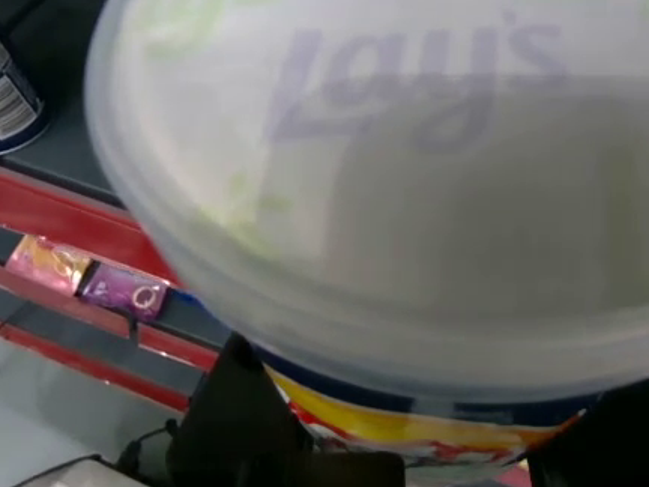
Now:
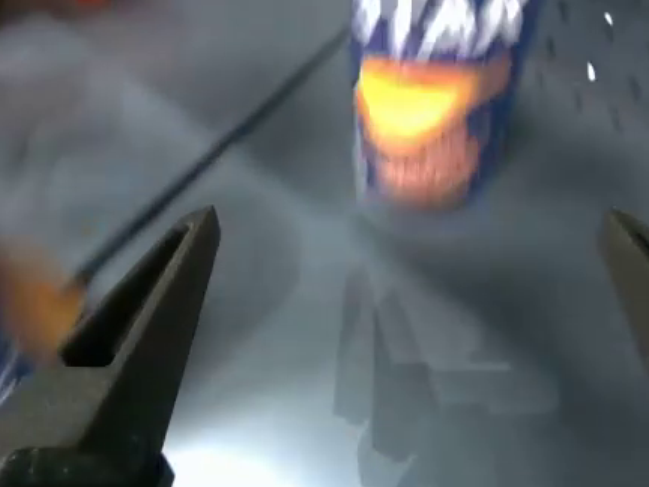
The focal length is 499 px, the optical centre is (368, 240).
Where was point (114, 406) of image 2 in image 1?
on the gripper
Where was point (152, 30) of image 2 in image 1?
out of view
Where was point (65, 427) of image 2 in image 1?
on the gripper
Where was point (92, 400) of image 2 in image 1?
on the gripper
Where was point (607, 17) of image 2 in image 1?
out of view
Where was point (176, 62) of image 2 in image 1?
out of view
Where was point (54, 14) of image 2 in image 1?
out of view
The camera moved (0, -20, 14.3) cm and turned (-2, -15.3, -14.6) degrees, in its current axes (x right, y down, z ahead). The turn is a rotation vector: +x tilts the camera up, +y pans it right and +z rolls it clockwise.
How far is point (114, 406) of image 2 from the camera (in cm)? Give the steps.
Same point in image 1: it moves with the camera, so can't triangulate
Depth ≈ 7.5 cm
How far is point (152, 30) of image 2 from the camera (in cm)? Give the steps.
Same point in image 1: out of view, so can't triangulate
Depth ≈ 32.0 cm
